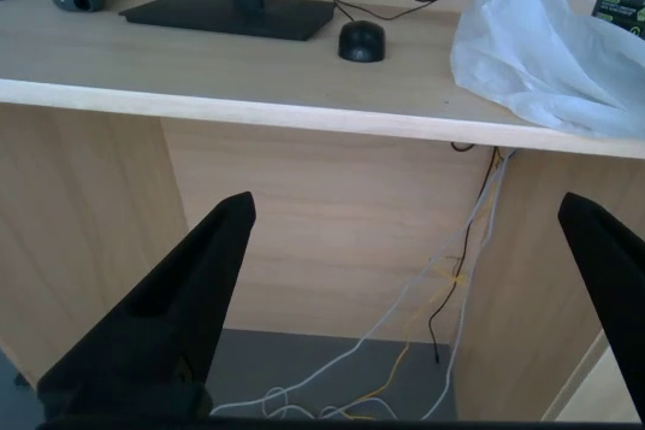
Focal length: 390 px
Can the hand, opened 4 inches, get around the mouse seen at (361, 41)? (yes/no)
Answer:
Yes.
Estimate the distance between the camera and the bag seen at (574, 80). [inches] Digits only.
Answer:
11.3
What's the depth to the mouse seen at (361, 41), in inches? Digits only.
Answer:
15.9
